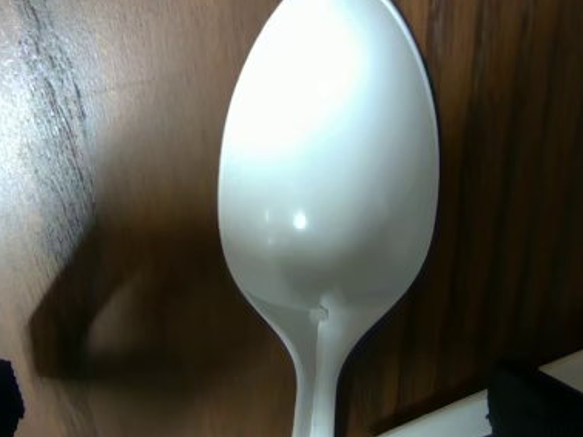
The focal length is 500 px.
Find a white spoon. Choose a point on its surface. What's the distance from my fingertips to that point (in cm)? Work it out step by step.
Where the fingertips would meet: at (242, 388), depth ≈ 9.5 cm
White spoon: at (330, 138), depth ≈ 8.4 cm
Ahead = object depth - fingertip depth = 8.4 - 9.5 = -1.1 cm
Right of the fingertips ≈ 1.5 cm
Down from the fingertips ≈ -4.6 cm
Total distance = √(ahead² + right² + down²) = √((-1.1)² + 1.5² + (-4.6)²) = 5.0 cm
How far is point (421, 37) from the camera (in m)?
0.079
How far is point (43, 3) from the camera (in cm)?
7.8
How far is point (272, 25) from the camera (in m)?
0.078
